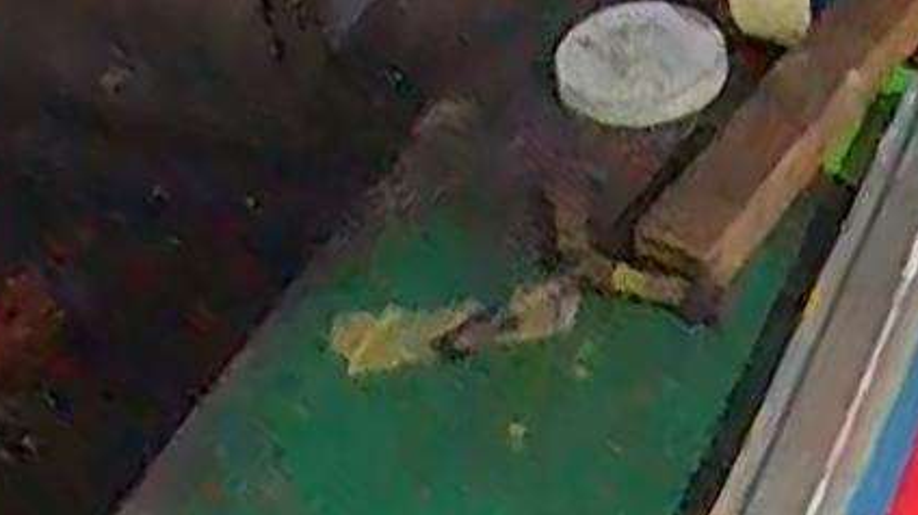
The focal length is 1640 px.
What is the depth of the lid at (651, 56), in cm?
90.7
